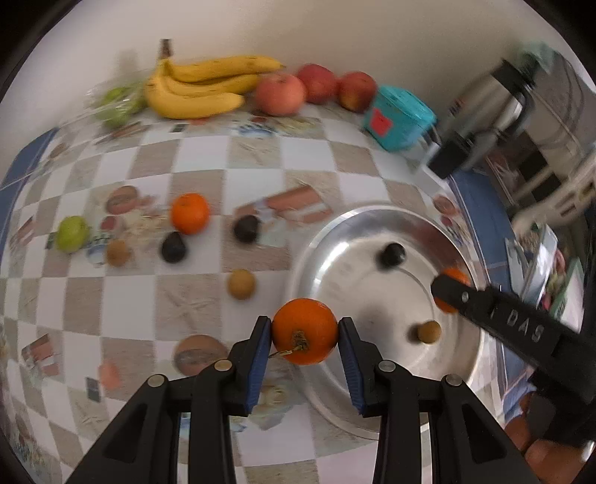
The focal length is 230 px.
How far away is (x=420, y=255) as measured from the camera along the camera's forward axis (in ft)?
0.82

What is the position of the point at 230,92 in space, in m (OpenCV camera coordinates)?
(-0.110, -0.259, 0.266)

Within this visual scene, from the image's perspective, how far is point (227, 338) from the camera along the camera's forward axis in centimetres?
18.3

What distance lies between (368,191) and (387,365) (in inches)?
9.25

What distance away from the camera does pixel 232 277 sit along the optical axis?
0.598 ft

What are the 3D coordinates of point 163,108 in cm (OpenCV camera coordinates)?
(-20.3, -22.6, 23.3)

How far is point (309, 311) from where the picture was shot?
116 millimetres

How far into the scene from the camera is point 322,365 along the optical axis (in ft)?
0.61

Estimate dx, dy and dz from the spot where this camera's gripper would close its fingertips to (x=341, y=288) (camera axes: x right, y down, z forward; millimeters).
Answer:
(38, -9, 88)

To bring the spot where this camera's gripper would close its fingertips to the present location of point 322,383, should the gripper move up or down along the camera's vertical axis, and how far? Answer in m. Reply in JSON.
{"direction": "down", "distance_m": 0.066}

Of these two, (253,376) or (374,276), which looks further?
(374,276)

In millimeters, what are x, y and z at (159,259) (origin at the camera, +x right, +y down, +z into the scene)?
(-139, -3, 193)

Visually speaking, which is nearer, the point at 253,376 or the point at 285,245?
the point at 253,376

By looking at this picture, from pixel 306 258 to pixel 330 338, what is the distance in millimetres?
87

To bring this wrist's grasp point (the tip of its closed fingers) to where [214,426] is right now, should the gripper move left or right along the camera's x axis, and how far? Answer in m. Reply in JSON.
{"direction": "left", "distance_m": 0.025}

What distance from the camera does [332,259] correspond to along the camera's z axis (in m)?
0.22

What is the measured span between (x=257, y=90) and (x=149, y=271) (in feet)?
0.92

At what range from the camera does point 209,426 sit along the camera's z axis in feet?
0.16

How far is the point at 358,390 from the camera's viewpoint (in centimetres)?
7.2

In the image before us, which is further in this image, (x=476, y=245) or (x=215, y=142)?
(x=476, y=245)

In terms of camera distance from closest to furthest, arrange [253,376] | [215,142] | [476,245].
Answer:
[253,376]
[215,142]
[476,245]

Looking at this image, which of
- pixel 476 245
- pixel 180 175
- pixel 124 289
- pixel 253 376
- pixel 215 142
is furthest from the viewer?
pixel 476 245

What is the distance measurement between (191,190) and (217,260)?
90 mm

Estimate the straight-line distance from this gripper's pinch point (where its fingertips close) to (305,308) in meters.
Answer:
0.02

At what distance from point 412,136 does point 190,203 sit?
0.33 m

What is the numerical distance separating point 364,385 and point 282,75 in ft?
1.20

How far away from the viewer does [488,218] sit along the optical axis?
12.88 inches
